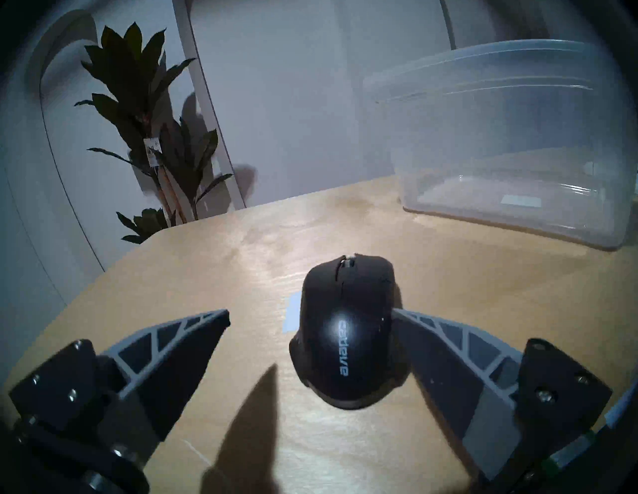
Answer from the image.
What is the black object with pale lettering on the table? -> It is a computer mouse.
Is the distance from the camera to pixel (480,240) greater than the distance to the mouse at (345,331)? -> Yes
The mouse at (345,331) is how far from pixel (335,330)? -> Approx. 0.5 cm
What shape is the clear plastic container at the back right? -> It is roughly rectangular.
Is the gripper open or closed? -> It is open.
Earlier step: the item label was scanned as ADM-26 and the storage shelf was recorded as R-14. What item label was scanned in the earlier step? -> ADM-26
